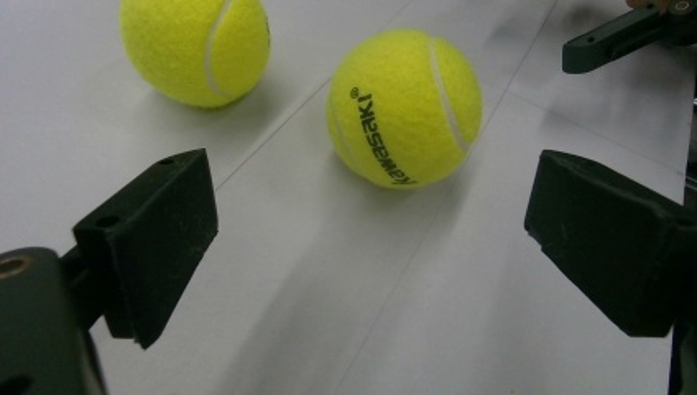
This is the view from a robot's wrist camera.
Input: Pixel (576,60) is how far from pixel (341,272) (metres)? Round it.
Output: 0.16
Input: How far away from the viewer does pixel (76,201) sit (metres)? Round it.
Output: 0.16
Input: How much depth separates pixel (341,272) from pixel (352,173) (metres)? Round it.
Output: 0.03
